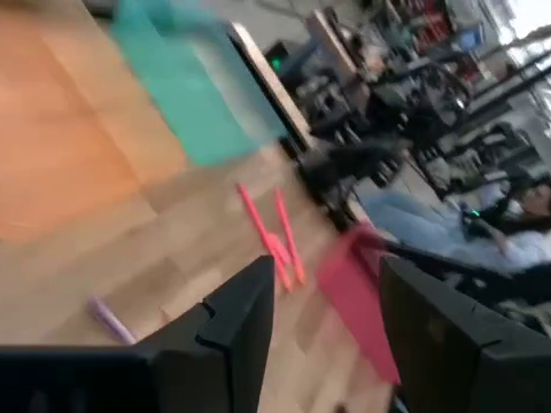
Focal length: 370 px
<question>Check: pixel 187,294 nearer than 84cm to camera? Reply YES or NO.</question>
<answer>YES.</answer>
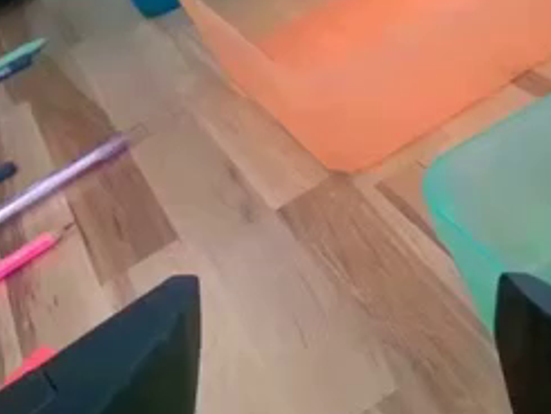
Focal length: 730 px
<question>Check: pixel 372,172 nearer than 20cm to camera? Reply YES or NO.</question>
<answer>NO.</answer>
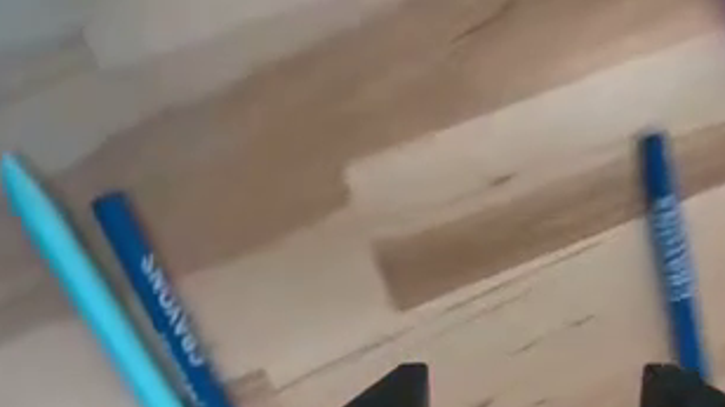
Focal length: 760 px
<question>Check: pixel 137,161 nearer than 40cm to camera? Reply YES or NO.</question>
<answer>YES.</answer>
